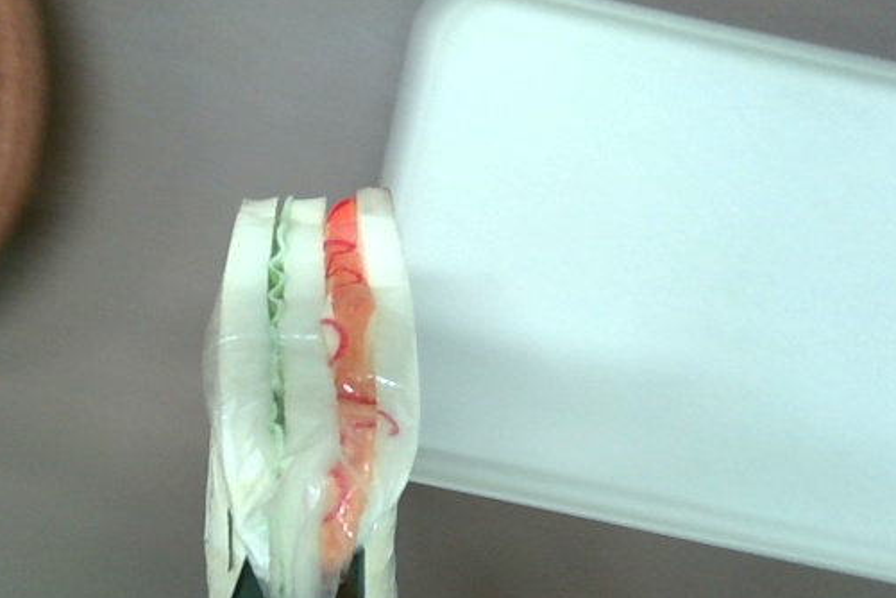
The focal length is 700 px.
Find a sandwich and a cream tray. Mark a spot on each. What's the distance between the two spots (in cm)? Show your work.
Sandwich: pixel (315, 401), depth ≈ 15.5 cm
Cream tray: pixel (678, 256), depth ≈ 37.1 cm
Offset in the image plane ≈ 19.2 cm
Depth offset = 37.1 - 15.5 = 21.6 cm
Total distance = √(offset in the image plane² + depth offset²) = √(19.2² + 21.6²) = 28.9 cm
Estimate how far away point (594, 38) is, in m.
0.346
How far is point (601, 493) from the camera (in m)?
0.407
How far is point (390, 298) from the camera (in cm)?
17.4
